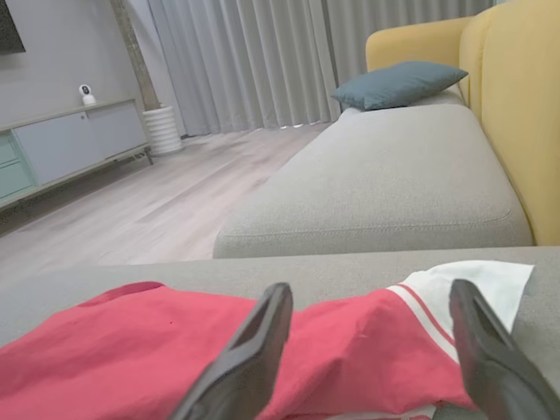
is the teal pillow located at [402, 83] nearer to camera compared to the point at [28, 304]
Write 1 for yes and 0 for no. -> 0
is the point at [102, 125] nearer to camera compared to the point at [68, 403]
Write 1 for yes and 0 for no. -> 0
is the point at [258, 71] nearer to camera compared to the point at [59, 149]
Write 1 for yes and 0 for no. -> 0
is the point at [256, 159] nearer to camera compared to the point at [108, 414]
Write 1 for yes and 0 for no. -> 0
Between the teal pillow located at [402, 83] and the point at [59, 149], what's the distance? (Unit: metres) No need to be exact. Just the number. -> 2.1
